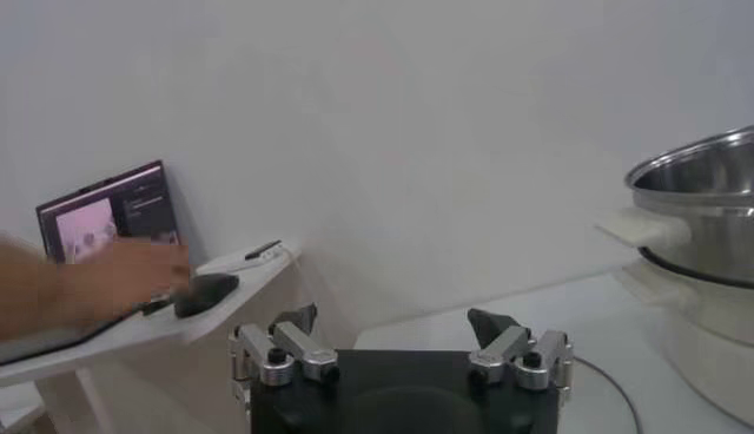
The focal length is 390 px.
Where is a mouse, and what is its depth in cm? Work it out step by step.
Location: (216, 285)
Endpoints: (174, 306), (235, 276)
Span in pixels = √((235 − 174)² + (306 − 276)²) = 68 px
Actual span ≈ 8.5 cm
Depth = focal length × actual span / span in pixels = 390 × 8.5 / 68 = 48.8 cm
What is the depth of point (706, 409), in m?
0.369
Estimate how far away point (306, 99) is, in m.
0.711
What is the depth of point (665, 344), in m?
0.464
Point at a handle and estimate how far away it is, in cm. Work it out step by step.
Location: (640, 228)
Endpoints: (605, 220), (689, 240)
Span in pixels = √((689 − 605)² + (240 − 220)²) = 86 px
Actual span ≈ 7.4 cm
Depth = focal length × actual span / span in pixels = 390 × 7.4 / 86 = 33.6 cm
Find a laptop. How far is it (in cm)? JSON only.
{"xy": [121, 206], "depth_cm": 82.2}
